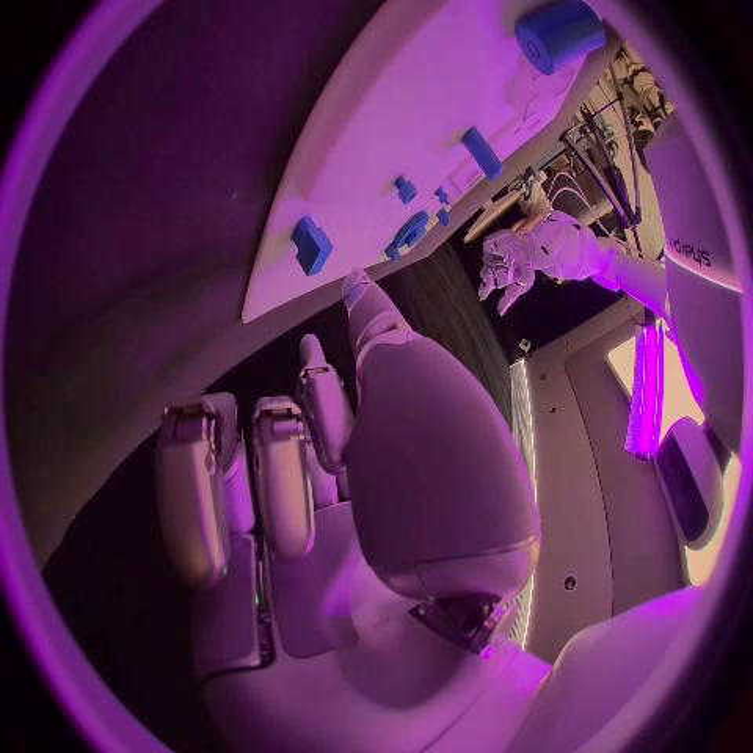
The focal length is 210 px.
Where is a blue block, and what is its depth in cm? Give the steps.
Position in the image: (314, 247)
Endpoints: (297, 257), (322, 232)
Size in the image = sqrt((322 - 297)^2 + (257 - 232)^2) = 35 px
True size: about 2.1 cm
Depth = focal length * true size / size in the image = 210 * 2.1 / 35 = 12.6 cm
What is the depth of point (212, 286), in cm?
10.6
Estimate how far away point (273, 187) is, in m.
0.09
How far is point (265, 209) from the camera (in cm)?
9.5
